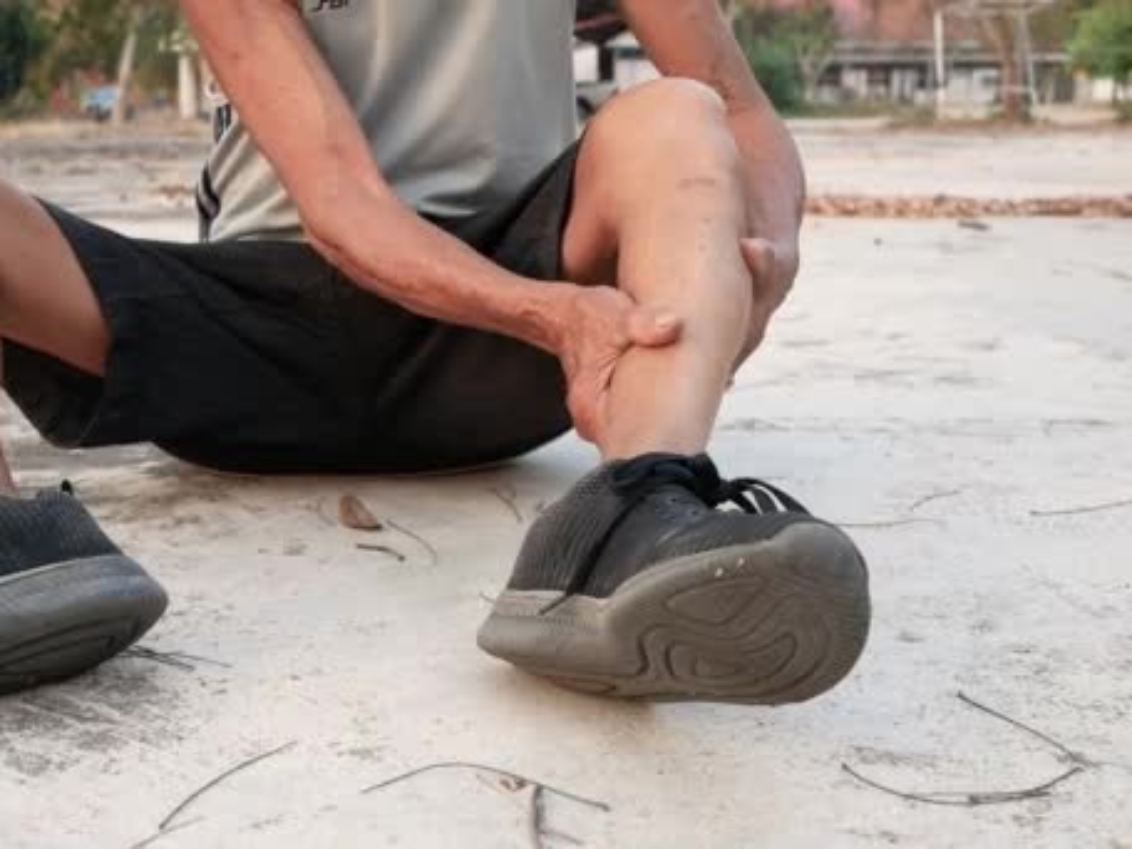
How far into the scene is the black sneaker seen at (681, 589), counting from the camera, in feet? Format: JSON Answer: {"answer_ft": 5.6}
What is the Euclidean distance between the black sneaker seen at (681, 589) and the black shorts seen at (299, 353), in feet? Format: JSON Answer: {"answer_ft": 2.5}
